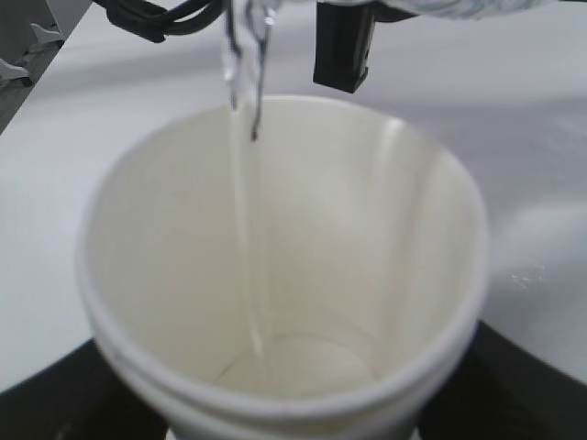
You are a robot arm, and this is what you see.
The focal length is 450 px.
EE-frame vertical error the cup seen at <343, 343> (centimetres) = down 3.5
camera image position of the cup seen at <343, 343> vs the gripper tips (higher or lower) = lower
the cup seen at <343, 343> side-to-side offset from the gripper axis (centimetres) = right 1.8
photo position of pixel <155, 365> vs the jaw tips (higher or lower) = lower
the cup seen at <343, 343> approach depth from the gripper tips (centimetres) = 2.1
